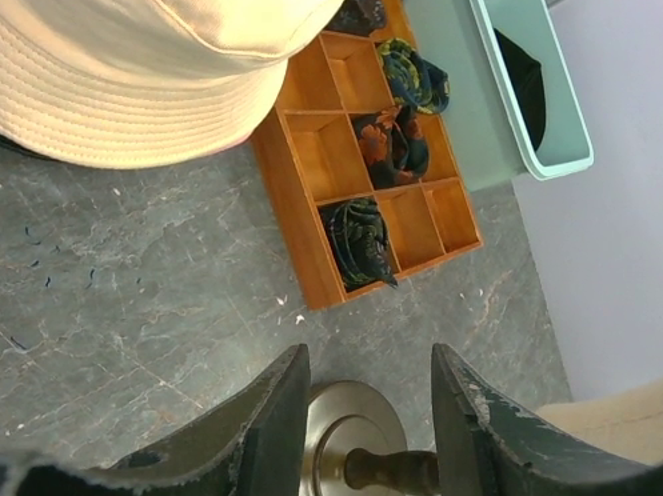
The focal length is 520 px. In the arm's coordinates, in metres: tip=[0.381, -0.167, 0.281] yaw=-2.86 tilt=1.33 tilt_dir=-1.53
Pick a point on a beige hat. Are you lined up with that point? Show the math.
Beige hat: pixel (103, 64)
Going straight down, the gripper lands at: (80, 419)
Offset right in the picture ≈ -0.056 m (measured in the arm's xy plane; from this camera angle, the point appears right of the landing spot)
Offset up in the picture ≈ 0.156 m
Picture right, in the arm's axes = (cos(yaw), sin(yaw)) = (cos(-2.86), sin(-2.86)) = (-0.961, -0.278)
Picture up, in the arm's axes = (-sin(yaw), cos(yaw)) = (0.278, -0.961)
Move = offset right · picture right + offset up · picture up = -0.056 · (-0.961, -0.278) + 0.156 · (0.278, -0.961) = (0.097, -0.134) m
Target = tip + move = (0.381, -0.167) + (0.097, -0.134) = (0.478, -0.301) m
Length of the move = √(0.097² + (-0.134)²) = 0.165 m
Lined up (within 0.02 m)? 0.165 ≥ 0.02, so no
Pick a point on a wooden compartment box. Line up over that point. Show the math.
Wooden compartment box: pixel (304, 190)
Going straight down, the gripper lands at: (80, 419)
Offset right in the picture ≈ 0.130 m
Offset up in the picture ≈ 0.198 m
Picture right, in the arm's axes = (cos(yaw), sin(yaw)) = (cos(-2.86), sin(-2.86)) = (-0.961, -0.278)
Picture up, in the arm's axes = (-sin(yaw), cos(yaw)) = (0.278, -0.961)
Move = offset right · picture right + offset up · picture up = 0.130 · (-0.961, -0.278) + 0.198 · (0.278, -0.961) = (-0.070, -0.226) m
Target = tip + move = (0.381, -0.167) + (-0.070, -0.226) = (0.311, -0.393) m
Length of the move = √((-0.070)² + (-0.226)²) = 0.237 m
Lined up before moving (within 0.02 m)? 0.237 ≥ 0.02, so no
